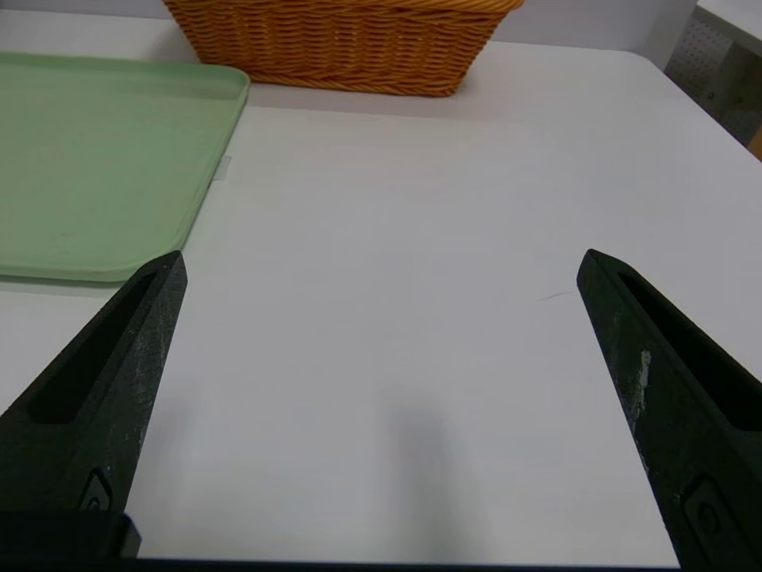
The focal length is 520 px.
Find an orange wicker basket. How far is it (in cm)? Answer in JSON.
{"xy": [339, 44], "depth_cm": 40.4}
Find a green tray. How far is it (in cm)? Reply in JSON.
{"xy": [7, 158], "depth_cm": 33.4}
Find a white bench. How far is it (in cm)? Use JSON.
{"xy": [426, 237], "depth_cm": 29.6}
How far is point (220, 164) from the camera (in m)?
0.344
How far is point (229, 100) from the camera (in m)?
0.410
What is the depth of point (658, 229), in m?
0.314
